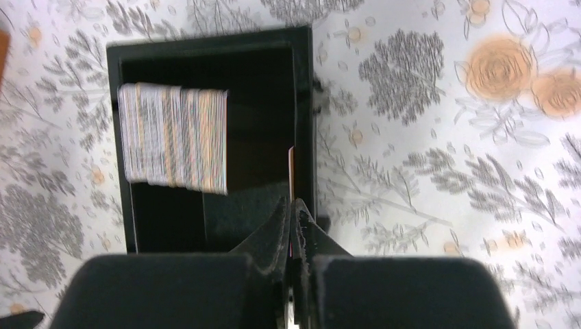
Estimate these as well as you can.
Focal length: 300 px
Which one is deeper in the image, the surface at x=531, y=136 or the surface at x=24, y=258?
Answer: the surface at x=24, y=258
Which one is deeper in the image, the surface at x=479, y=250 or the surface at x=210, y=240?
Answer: the surface at x=210, y=240
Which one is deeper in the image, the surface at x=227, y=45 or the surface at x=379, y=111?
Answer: the surface at x=379, y=111
